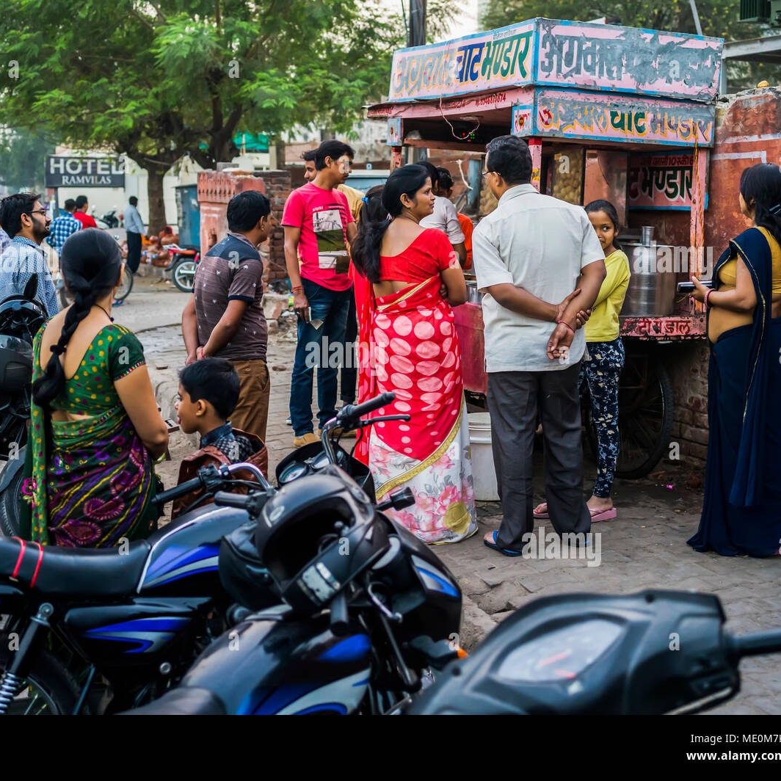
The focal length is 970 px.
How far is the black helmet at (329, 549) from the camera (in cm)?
209.6
